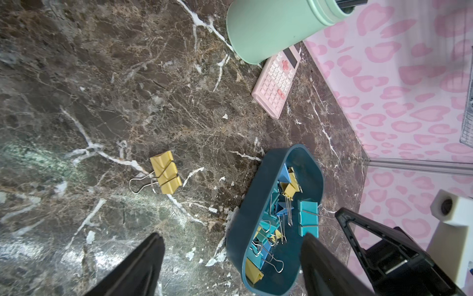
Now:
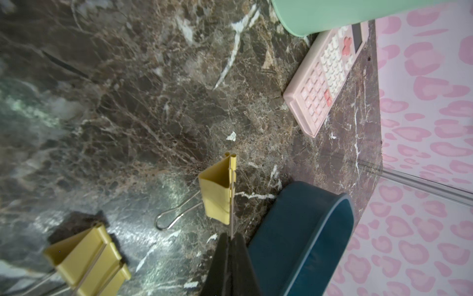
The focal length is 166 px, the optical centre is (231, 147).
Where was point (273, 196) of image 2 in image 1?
[259, 159]
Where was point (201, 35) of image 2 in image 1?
[204, 69]
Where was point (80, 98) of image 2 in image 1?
[162, 96]
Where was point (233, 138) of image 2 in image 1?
[226, 117]
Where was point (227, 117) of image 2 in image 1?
[221, 106]
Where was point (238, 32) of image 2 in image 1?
[220, 66]
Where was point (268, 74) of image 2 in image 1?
[240, 84]
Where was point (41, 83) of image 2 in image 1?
[151, 91]
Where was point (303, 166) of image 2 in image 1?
[278, 141]
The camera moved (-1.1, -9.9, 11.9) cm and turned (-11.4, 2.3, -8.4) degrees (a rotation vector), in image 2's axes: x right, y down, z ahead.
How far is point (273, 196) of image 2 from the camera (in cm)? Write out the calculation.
Match in image 1: (259, 159)
Lens distortion: small
Without the rotation = (259, 159) rotated by (11.4, -2.3, 8.4) degrees = (253, 129)
Disparity in y = 129 - 196 = -67 px
Pixels from centre = 129 - 147 = -18 px
Depth = (focal length · move down - pixels from centre · move ahead) / disparity = (166 · (-9.9) - (-18) · 11.9) / (-67) = (-1643.4 - (-214.2)) / (-67) = -1429.2 / (-67) = 21.3 cm
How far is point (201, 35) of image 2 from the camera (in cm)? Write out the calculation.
Match in image 1: (204, 69)
Lens distortion: small, but non-square pixels can throw off triangulation
Estimated depth ≈ 11.3 cm
